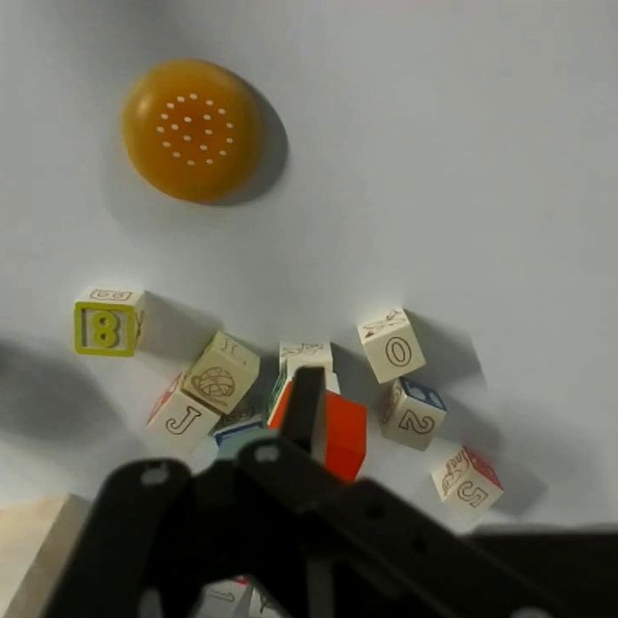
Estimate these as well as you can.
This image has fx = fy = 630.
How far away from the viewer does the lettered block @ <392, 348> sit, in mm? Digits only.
370
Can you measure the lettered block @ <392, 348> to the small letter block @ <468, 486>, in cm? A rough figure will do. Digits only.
11
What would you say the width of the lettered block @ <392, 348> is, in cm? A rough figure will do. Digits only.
3
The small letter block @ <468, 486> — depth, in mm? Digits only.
406
